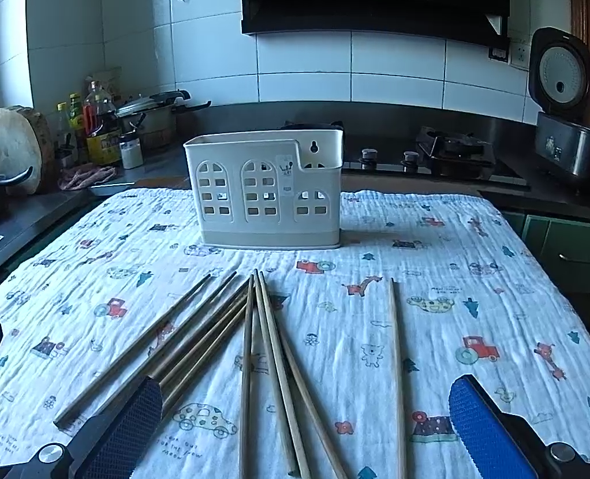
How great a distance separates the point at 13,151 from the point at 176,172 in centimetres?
54.9

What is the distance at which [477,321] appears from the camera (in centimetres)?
31.3

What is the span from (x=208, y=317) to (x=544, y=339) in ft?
1.120

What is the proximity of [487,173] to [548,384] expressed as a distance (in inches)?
29.20

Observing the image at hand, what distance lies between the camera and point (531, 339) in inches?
11.20

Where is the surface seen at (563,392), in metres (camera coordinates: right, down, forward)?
(0.234, 0.124, 0.221)

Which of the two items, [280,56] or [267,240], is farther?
[280,56]

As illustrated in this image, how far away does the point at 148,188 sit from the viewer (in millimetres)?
752

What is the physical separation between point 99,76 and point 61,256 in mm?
1009

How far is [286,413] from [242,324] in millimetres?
115

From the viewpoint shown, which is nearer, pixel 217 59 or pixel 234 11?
pixel 234 11

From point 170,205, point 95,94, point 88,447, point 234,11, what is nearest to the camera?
point 88,447

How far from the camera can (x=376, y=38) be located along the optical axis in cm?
106.3

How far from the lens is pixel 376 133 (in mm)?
1195

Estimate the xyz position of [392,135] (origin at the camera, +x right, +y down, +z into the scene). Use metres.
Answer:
(0.340, -0.371, 1.188)

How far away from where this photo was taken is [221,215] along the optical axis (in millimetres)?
456

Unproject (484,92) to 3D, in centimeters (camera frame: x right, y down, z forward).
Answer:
(66.8, -55.0, 107.4)

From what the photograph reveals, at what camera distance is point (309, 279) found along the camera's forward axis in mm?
389

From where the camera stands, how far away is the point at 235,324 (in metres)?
0.325

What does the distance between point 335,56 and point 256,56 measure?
0.275 m

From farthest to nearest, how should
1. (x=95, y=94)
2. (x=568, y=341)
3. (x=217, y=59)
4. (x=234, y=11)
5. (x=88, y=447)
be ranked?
(x=217, y=59)
(x=234, y=11)
(x=95, y=94)
(x=568, y=341)
(x=88, y=447)

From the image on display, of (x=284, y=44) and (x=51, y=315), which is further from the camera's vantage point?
(x=284, y=44)

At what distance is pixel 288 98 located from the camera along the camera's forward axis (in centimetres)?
121.4
